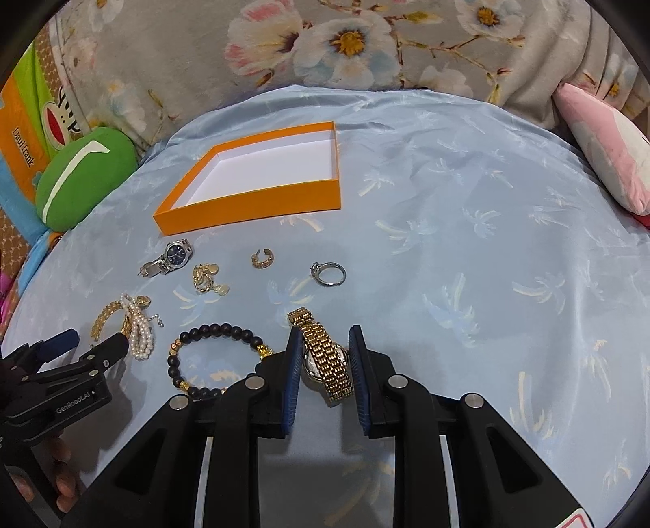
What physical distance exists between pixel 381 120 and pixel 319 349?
0.390 metres

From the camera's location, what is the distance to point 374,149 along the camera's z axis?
0.313m

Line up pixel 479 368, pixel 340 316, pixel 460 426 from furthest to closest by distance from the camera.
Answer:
pixel 340 316 > pixel 479 368 > pixel 460 426

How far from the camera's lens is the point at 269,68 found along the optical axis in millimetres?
395

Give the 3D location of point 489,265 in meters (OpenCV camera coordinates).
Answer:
(0.123, -0.006, 0.162)

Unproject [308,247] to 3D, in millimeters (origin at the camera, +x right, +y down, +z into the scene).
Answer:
(-15, -21, 199)

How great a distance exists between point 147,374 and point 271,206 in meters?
0.179

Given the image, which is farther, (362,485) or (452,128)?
(452,128)

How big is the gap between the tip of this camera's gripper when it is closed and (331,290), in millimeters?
45

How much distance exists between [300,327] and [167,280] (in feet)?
0.482

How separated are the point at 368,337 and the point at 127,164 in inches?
28.61

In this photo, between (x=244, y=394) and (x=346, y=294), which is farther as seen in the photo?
(x=346, y=294)

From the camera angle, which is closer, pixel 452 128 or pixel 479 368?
pixel 479 368

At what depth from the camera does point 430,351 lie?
0.127 metres

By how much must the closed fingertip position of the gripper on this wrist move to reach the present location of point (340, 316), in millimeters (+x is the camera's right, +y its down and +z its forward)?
(7, -10, 23)

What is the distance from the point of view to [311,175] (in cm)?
28.3

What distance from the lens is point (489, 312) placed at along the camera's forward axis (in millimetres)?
136

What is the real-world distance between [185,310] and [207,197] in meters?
0.180

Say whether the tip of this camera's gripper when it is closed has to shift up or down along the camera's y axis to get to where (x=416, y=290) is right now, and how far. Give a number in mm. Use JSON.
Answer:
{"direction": "up", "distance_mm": 25}

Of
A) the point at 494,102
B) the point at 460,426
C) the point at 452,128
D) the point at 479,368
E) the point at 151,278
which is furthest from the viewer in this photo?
the point at 494,102

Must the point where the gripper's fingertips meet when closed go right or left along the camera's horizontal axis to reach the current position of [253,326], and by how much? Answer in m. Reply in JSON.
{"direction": "left", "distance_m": 0.048}

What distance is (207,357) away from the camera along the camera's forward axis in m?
0.141

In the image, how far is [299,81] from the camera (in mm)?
429

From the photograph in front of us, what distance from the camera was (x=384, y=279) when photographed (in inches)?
6.53

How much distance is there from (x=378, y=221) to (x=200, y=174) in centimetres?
27.3

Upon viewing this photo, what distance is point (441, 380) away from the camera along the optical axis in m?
0.114

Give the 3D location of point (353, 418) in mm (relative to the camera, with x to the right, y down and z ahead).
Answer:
(13, 72, 110)
